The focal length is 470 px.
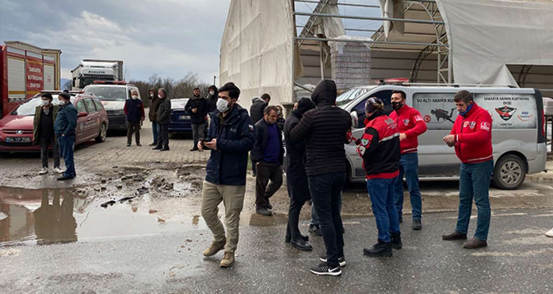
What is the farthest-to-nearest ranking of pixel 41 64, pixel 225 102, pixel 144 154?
pixel 41 64, pixel 144 154, pixel 225 102

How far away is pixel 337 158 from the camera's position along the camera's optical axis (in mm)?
4363

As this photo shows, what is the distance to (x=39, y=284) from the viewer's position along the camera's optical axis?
400 centimetres

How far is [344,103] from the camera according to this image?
27.3 ft

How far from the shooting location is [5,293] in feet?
12.5

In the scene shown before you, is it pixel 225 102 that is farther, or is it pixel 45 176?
pixel 45 176

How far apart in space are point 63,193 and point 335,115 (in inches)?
213

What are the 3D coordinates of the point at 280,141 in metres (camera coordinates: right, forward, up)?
(0.05, 6.52, 0.07)

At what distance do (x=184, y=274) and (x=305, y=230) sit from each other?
1957 millimetres

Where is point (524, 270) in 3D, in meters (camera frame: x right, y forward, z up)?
(2.37, 4.46, -1.18)

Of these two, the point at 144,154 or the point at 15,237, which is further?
the point at 144,154

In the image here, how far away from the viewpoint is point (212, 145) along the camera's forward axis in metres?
4.38

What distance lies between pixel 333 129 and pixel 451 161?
4746 millimetres

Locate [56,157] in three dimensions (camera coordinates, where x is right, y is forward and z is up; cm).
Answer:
(-439, 934, -20)

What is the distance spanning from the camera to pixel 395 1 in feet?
44.5

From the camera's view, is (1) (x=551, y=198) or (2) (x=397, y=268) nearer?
(2) (x=397, y=268)

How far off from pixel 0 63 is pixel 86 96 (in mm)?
3358

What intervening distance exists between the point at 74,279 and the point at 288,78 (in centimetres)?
872

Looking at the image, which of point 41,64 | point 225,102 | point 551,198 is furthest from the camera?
point 41,64

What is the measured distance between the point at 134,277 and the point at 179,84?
161 feet

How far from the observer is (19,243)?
17.0 feet

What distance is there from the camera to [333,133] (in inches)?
171

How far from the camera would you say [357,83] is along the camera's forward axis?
1449 cm
